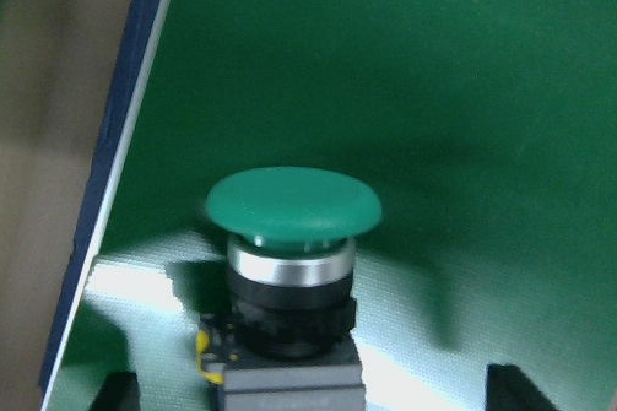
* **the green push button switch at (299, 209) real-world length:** 4.1 cm.
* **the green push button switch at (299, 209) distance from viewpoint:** 12.7 cm.
